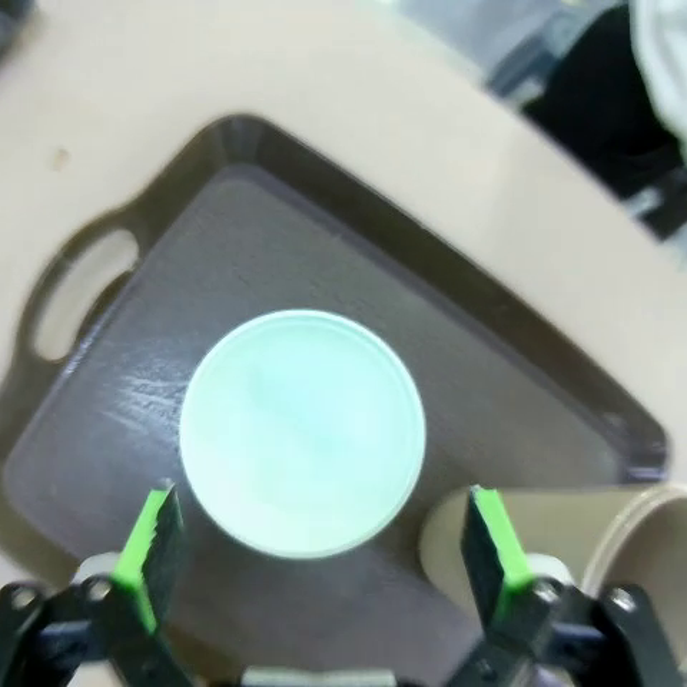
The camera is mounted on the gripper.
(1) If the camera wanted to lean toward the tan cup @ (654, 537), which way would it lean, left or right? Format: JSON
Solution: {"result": "right"}
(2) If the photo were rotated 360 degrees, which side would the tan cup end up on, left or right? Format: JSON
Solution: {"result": "right"}
